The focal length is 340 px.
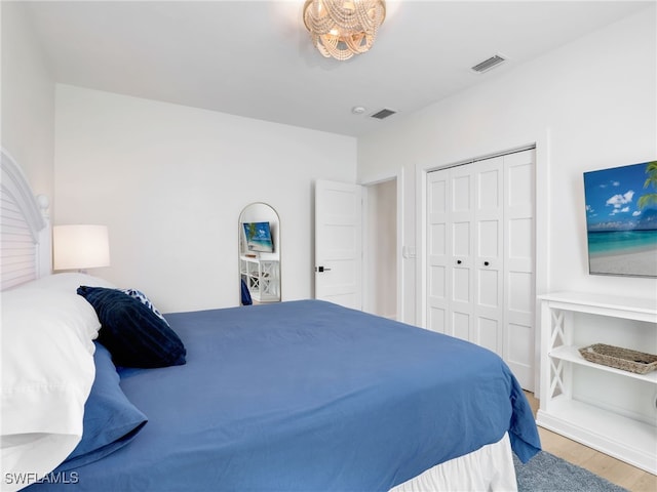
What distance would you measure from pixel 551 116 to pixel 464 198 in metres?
0.97

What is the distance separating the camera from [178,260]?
3.52m

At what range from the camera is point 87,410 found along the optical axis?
2.84ft

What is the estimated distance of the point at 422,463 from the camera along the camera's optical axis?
1.28 m

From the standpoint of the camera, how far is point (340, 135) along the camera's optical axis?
4.59 meters

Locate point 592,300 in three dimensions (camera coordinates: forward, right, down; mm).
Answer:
(2111, 1658, 344)

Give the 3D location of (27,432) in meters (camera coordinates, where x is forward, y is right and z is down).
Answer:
(0.73, -0.66, 0.41)

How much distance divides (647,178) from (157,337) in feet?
9.33

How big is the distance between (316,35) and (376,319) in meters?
1.83

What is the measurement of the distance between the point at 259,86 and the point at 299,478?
3.11 meters

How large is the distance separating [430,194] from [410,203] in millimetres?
277

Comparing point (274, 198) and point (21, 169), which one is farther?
point (274, 198)

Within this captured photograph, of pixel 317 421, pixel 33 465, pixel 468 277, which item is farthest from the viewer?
pixel 468 277

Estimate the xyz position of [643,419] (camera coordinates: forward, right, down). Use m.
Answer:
(2.16, 2.02, 1.12)

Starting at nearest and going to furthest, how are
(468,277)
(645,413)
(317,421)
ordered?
(317,421), (645,413), (468,277)

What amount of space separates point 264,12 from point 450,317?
10.1ft

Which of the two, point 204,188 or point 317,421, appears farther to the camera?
point 204,188

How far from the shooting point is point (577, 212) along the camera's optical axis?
2457 millimetres

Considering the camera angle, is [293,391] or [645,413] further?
[645,413]

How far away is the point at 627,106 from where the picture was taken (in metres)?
2.21

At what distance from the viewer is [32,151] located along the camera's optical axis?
227 centimetres

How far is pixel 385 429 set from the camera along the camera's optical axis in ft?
3.89

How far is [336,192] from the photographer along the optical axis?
434cm
